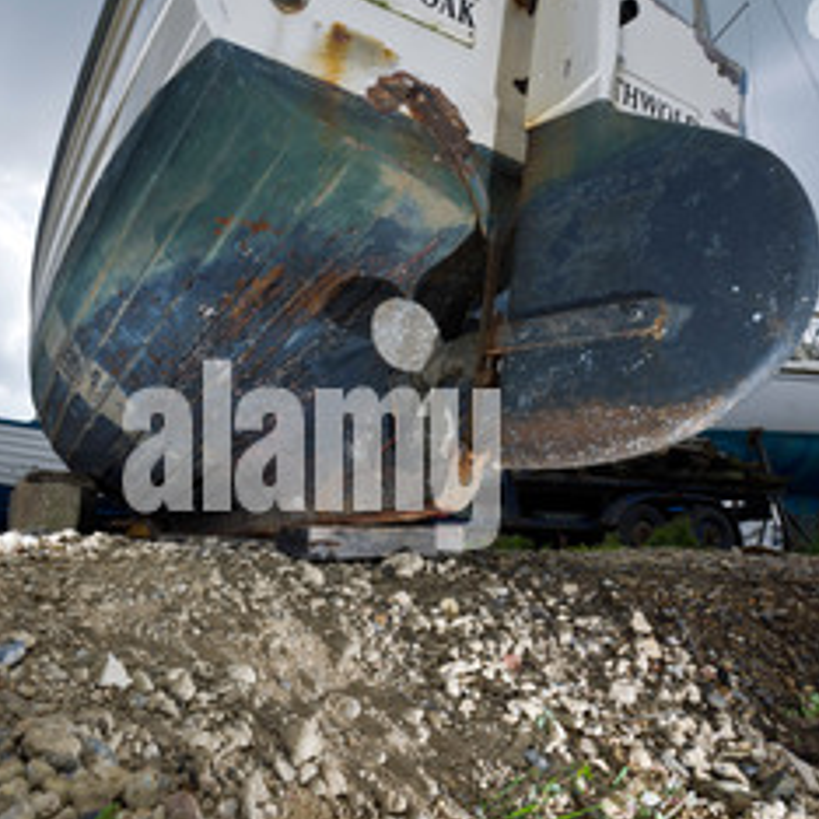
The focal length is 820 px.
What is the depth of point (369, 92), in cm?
270.5
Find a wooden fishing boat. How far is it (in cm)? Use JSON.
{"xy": [404, 145], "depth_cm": 276.9}
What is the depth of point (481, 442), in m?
3.043
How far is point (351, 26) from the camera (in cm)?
267.5
